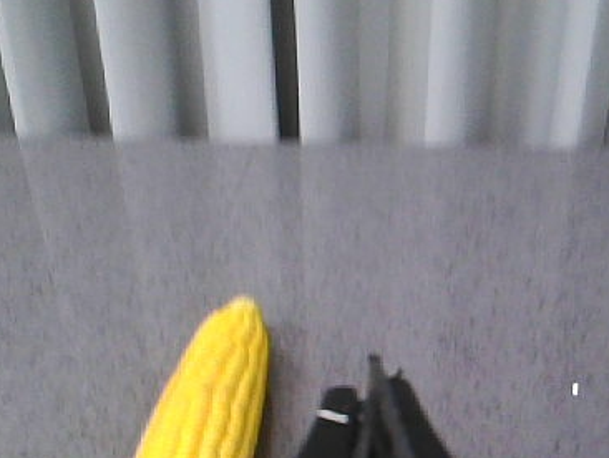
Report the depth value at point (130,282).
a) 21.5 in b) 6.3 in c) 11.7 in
a
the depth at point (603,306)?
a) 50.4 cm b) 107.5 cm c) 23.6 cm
a
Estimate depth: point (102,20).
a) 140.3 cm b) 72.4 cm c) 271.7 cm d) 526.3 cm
b
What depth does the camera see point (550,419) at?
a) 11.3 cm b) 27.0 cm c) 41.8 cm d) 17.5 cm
c
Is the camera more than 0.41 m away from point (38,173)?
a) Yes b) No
a
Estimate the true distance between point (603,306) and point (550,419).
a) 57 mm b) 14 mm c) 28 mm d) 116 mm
d
